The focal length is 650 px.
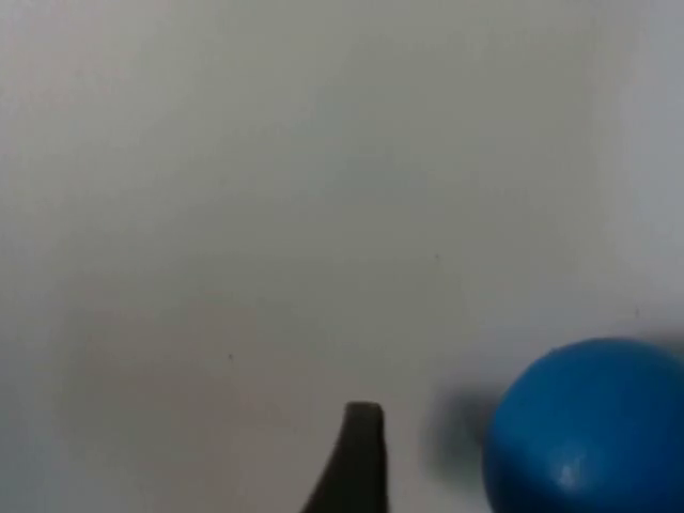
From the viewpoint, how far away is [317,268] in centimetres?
13.6

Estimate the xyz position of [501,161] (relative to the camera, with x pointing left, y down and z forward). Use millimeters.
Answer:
(-32, -23, 131)

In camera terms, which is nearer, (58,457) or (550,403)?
(550,403)

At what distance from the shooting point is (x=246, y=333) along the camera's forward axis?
139mm

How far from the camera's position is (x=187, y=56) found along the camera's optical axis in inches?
5.03

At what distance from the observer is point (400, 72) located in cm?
12.8

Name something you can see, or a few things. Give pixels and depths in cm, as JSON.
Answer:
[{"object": "blue ball", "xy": [588, 429], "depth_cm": 10.1}]

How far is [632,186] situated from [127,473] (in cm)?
12.4

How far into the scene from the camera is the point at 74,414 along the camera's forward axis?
0.144 m

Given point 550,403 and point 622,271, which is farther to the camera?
point 622,271

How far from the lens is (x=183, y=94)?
0.424 feet

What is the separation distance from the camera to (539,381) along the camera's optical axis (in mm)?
106

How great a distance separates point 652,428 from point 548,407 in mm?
15

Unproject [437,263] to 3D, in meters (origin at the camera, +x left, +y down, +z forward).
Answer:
(-0.020, -0.002, 0.135)

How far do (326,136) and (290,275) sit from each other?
0.030 m

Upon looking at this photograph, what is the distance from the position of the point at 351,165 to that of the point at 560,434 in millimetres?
64

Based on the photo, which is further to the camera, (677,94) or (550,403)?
(677,94)

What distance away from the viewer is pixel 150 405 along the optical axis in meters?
0.143
